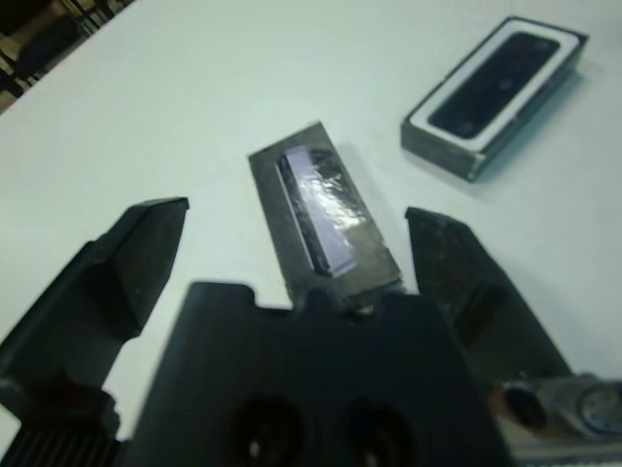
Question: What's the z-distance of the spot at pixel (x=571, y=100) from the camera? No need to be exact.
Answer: 6 in

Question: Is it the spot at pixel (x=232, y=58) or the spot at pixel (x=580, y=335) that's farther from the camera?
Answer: The spot at pixel (x=232, y=58)

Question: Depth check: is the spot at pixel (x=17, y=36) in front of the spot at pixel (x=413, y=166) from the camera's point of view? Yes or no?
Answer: No

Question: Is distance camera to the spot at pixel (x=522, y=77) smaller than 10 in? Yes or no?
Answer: Yes

